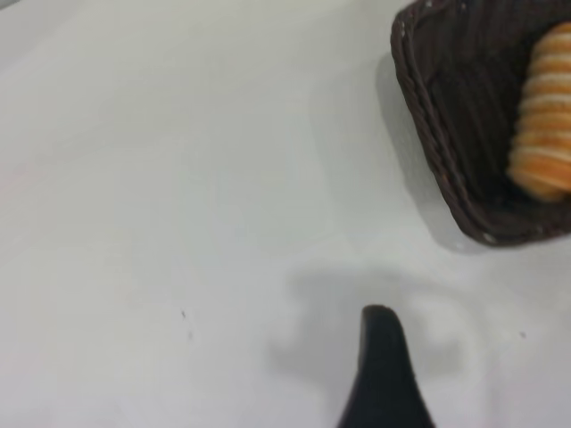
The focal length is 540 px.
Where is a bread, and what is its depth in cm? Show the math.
Location: (544, 135)
Opposite edges: (539, 40), (539, 199)
Apparent size = 199 − 40 = 159 px
Real size ≈ 13.0 cm
Distance = focal length × real size / apparent size = 540 × 13.0 / 159 = 44.2 cm
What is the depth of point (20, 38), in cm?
55.8
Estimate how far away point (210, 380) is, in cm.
49.7
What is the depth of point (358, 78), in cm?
50.5
